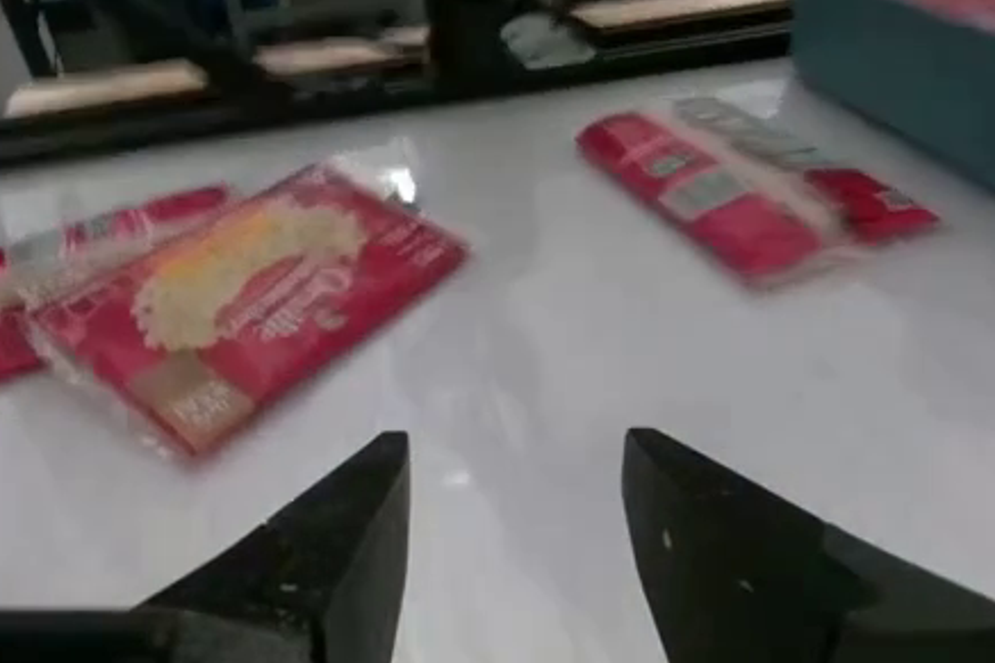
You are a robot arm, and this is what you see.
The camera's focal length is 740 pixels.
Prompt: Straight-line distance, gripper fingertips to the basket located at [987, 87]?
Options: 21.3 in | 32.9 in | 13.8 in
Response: 13.8 in

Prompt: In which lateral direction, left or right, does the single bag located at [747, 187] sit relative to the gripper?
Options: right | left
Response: right

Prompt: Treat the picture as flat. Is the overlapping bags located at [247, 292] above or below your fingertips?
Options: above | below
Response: above

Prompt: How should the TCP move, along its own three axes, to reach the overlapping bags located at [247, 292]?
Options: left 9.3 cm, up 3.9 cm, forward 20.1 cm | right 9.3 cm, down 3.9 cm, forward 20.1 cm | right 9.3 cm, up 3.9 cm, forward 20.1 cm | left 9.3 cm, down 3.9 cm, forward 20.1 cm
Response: left 9.3 cm, down 3.9 cm, forward 20.1 cm

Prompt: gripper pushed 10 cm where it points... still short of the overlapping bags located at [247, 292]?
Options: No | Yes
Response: Yes

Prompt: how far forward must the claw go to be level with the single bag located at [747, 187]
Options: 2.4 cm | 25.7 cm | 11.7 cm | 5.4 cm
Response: 25.7 cm

